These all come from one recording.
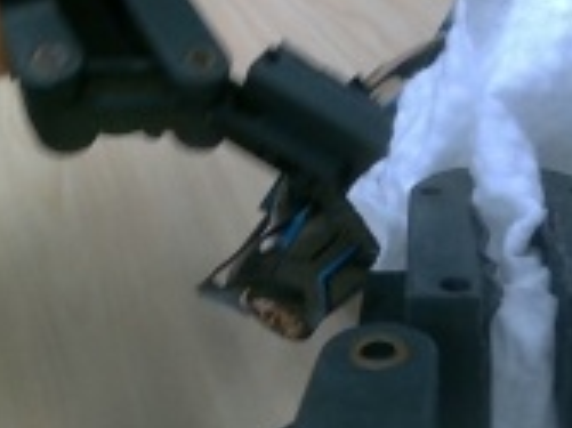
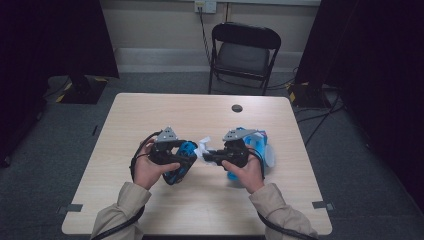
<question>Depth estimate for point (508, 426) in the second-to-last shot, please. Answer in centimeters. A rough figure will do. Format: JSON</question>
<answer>{"value_cm": 8}</answer>
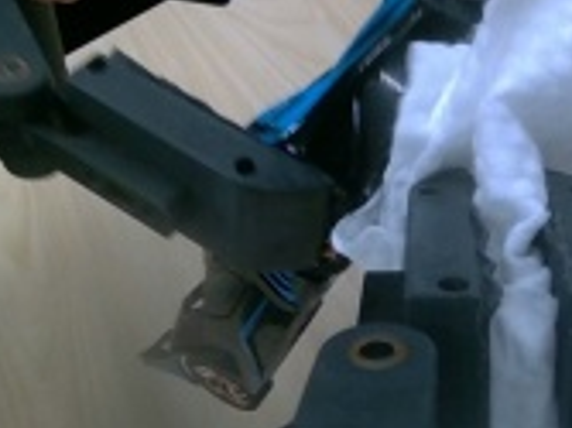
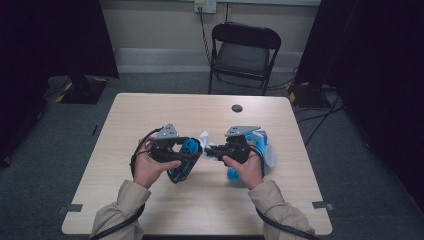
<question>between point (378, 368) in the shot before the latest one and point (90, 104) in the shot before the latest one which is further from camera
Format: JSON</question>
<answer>{"value": "point (90, 104) in the shot before the latest one"}</answer>
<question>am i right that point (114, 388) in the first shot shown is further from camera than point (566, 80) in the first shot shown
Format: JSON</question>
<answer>{"value": true}</answer>
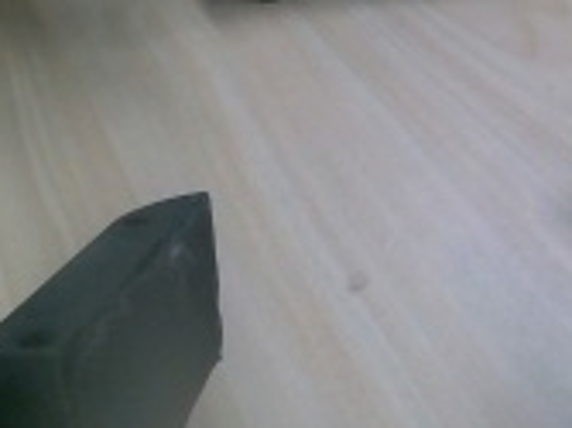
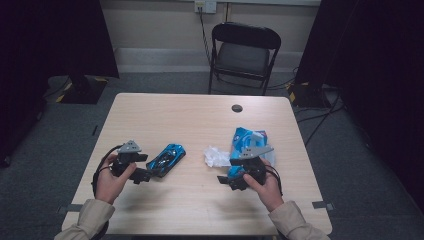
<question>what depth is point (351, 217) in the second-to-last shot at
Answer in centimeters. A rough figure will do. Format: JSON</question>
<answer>{"value_cm": 22}</answer>
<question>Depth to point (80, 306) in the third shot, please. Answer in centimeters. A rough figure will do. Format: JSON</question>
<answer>{"value_cm": 34}</answer>
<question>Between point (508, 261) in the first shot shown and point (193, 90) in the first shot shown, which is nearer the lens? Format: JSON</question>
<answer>{"value": "point (508, 261) in the first shot shown"}</answer>
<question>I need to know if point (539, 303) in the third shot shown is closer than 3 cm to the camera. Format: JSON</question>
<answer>{"value": false}</answer>
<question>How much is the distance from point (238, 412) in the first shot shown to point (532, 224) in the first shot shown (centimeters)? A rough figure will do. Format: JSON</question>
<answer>{"value_cm": 19}</answer>
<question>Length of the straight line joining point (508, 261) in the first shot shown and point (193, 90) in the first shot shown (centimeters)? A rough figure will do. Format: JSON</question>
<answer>{"value_cm": 6}</answer>
